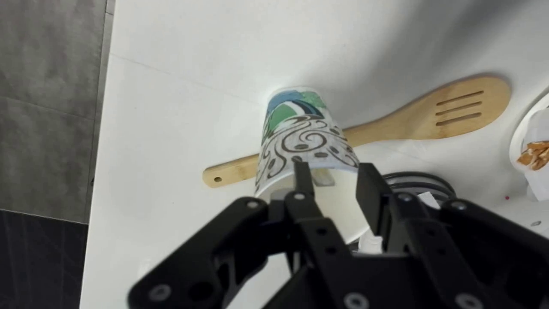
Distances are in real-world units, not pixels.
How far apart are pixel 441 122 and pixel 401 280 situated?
249 mm

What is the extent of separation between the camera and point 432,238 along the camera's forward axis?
3.72 inches

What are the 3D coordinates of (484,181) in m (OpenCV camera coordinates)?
(0.242, 0.031, 0.367)

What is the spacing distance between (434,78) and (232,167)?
0.20 m

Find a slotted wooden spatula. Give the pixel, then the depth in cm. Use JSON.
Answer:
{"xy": [465, 107], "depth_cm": 28.6}

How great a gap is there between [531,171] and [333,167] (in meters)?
0.29

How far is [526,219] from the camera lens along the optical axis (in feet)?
1.41

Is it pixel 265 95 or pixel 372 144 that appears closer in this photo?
pixel 265 95

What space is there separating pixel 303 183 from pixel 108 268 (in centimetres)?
41.7

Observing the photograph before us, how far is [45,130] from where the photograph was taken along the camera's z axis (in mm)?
1265

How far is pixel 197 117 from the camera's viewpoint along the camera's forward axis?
0.28 meters

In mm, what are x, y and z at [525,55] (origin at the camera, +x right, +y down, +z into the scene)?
(206, -83, 261)

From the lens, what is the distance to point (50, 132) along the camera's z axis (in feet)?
4.18

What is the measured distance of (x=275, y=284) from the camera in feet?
1.63

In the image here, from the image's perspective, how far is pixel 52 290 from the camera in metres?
2.10

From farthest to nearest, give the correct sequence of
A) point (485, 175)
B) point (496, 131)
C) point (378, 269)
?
point (485, 175)
point (496, 131)
point (378, 269)

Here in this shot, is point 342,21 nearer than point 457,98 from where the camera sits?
Yes

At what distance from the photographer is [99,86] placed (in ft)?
3.79
